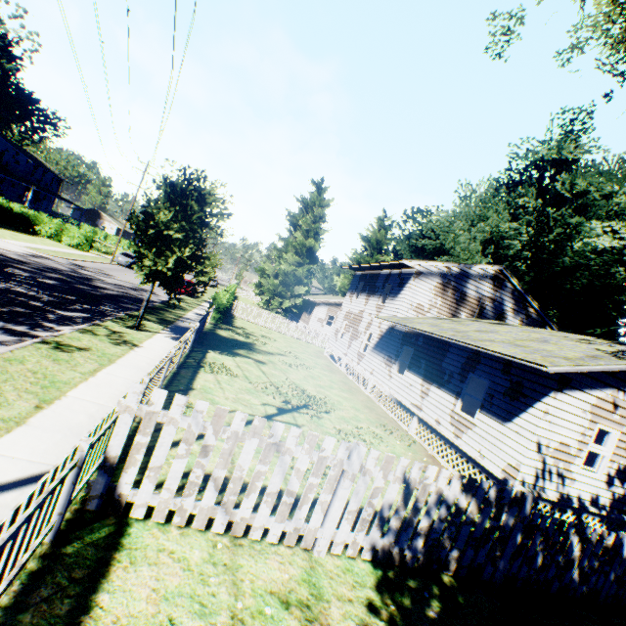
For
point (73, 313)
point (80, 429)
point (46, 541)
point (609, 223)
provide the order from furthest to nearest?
point (609, 223) → point (73, 313) → point (80, 429) → point (46, 541)

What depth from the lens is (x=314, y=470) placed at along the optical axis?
495 cm

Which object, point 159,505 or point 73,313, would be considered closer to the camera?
point 159,505

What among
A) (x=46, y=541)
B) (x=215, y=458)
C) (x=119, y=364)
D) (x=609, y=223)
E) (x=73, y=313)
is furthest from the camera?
(x=609, y=223)

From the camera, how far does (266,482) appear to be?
6539mm

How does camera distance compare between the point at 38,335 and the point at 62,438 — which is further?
the point at 38,335

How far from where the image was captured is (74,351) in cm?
894

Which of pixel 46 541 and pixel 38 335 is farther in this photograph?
pixel 38 335

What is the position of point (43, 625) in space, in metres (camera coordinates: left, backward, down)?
(2.58, -3.00, 3.00)

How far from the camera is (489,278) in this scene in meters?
19.7

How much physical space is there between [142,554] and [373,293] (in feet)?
67.4

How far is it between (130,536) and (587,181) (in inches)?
1599

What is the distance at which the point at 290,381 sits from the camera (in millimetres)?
15047

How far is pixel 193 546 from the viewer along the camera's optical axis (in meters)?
4.44

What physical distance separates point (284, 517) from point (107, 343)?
878 centimetres

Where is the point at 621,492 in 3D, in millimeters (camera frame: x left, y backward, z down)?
(-9867, -10008, 5739)

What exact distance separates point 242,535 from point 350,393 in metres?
12.9

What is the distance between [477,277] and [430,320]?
507 cm

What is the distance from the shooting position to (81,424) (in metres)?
5.93

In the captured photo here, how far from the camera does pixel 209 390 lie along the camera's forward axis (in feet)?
33.4

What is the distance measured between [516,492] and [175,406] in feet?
20.8

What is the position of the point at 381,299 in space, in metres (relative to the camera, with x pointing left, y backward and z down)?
(-4.76, -21.61, -0.91)

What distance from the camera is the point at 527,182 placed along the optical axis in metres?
34.9
